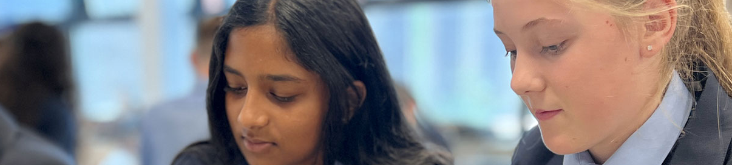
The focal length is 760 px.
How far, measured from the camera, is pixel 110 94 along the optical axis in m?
5.39

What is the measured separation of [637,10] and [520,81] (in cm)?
16

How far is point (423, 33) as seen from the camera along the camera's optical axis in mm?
4421

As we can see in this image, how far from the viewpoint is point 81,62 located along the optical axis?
5.47m

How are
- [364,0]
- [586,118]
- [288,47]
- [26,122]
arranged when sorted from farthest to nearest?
[364,0] > [26,122] > [288,47] > [586,118]

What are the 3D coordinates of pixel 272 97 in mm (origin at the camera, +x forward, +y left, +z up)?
(1120, 137, -22)

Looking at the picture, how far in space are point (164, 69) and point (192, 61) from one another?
1857mm

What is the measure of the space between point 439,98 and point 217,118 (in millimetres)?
3265

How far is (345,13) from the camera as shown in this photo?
1144 millimetres

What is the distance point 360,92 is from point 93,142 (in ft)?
14.9

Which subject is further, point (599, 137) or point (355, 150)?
point (355, 150)

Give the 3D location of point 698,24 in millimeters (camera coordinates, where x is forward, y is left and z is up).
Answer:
(926, -406, 70)

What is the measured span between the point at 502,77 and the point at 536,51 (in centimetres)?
348

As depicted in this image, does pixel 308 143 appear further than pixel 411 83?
No

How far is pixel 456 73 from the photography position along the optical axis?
4.42 metres

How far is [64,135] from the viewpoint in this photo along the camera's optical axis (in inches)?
127

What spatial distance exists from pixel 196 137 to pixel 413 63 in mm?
2072

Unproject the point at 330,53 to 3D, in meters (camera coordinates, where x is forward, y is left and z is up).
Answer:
(1.11, 0.05, 0.04)

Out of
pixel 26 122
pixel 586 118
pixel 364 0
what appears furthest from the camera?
pixel 364 0

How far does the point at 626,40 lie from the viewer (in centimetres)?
87

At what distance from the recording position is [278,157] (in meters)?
1.16

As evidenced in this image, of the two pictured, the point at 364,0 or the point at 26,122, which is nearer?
the point at 26,122

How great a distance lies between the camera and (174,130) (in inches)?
109
